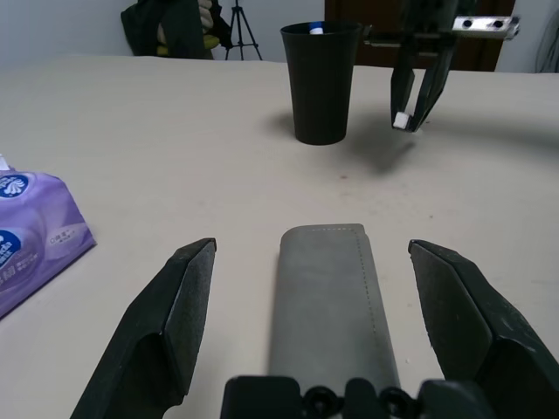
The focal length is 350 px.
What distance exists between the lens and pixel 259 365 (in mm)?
178

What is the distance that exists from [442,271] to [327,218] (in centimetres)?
18.0

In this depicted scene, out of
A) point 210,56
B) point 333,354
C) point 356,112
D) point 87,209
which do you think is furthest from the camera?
point 210,56

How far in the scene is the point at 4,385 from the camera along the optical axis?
0.180 meters

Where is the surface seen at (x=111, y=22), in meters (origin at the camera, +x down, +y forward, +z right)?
(-0.885, 1.562, -0.775)

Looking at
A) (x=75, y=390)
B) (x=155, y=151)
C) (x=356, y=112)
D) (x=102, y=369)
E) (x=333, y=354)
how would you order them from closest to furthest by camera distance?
(x=102, y=369), (x=333, y=354), (x=75, y=390), (x=155, y=151), (x=356, y=112)

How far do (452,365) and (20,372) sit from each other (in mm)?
216

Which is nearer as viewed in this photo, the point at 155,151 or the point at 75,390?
the point at 75,390

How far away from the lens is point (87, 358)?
19.0 centimetres

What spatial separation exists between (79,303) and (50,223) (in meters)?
0.058

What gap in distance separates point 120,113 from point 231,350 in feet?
1.506

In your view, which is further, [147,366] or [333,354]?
[333,354]

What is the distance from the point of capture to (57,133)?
0.472 m

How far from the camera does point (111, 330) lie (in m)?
0.203

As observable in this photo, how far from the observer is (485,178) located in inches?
12.07

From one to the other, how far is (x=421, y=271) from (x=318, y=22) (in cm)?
34.6

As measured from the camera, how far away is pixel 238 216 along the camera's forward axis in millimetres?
288

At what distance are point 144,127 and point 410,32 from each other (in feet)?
1.147

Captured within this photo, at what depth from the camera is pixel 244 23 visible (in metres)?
2.219

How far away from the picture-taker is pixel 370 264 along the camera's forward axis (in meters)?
0.199

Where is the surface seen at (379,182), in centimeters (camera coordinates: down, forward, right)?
(-2.8, 31.4, 9.2)

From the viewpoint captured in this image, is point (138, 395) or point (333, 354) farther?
point (333, 354)

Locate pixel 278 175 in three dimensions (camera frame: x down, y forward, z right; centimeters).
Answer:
(-3.7, 33.7, -0.1)
